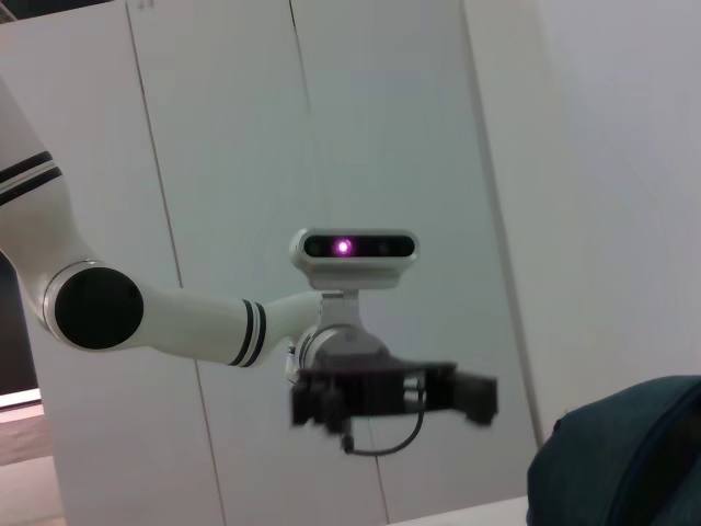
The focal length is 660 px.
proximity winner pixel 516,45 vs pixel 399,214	Pixel 516,45
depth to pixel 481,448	1.55 m
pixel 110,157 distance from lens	1.58 m
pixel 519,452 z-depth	1.54 m
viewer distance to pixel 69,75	1.58 m
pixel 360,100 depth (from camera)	1.52 m
